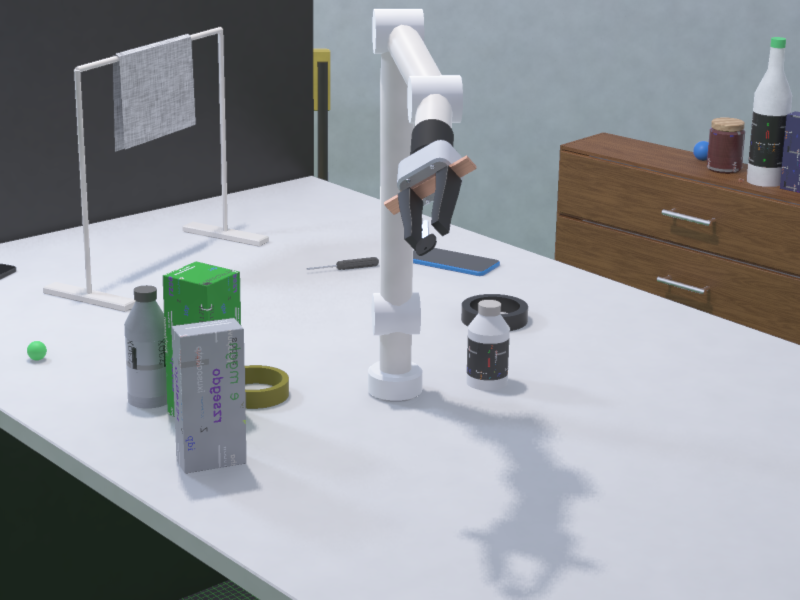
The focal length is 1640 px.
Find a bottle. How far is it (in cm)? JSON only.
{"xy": [488, 348], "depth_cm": 220.4}
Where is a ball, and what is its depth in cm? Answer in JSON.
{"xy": [36, 350], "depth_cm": 228.8}
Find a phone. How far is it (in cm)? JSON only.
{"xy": [456, 262], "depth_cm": 270.2}
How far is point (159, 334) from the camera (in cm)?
212.6
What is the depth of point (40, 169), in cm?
280.8
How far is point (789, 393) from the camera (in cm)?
223.0
